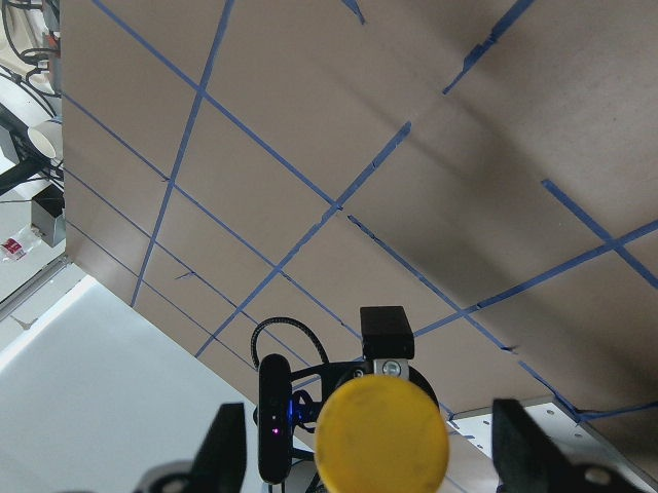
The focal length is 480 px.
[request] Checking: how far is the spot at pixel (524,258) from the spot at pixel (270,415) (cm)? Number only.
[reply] 37
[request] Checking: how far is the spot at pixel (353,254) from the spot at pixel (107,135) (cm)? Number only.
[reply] 47
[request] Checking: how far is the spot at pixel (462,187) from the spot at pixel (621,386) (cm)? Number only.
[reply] 35
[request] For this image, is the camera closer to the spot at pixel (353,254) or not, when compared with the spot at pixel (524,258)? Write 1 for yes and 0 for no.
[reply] 0
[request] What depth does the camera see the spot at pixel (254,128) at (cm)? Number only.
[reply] 64
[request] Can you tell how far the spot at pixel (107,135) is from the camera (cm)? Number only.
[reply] 82
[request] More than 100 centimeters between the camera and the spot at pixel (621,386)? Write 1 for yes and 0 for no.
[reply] 0
